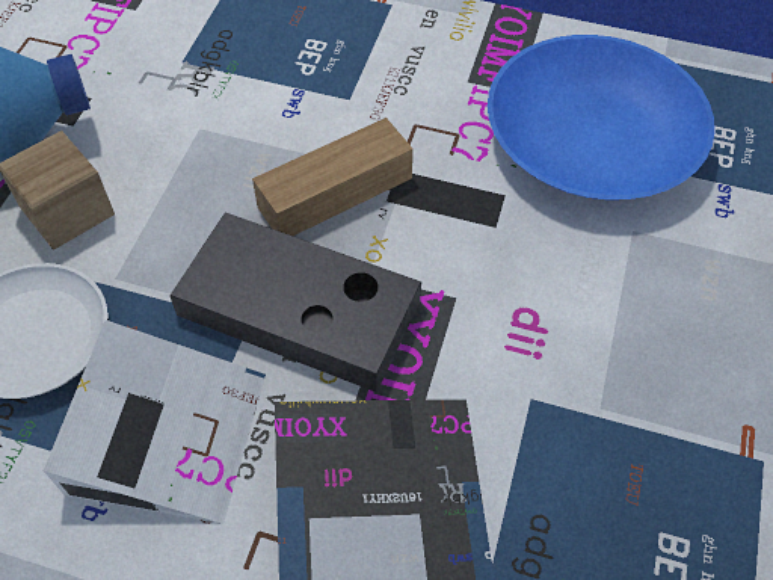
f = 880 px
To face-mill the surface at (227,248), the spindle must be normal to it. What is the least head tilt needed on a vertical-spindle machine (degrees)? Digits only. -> 0
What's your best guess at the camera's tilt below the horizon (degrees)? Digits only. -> 57
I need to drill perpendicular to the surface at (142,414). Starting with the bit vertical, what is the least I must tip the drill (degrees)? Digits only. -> 22
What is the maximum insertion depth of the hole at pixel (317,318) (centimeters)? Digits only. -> 0.5
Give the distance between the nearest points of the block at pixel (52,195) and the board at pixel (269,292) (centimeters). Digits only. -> 6.1
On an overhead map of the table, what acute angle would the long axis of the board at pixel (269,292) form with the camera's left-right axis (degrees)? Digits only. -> 23
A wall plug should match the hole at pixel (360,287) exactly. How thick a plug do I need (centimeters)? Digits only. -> 1.7
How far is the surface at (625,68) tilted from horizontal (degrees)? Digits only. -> 39
